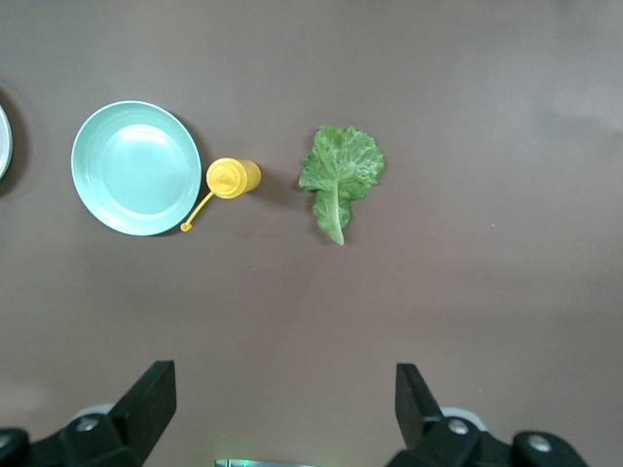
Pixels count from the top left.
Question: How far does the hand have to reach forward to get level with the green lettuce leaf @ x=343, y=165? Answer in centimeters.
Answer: 40.7 cm.

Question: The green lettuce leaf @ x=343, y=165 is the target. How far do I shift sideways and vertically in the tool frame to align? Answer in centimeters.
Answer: Right: 5.8 cm, then up: 11.5 cm.

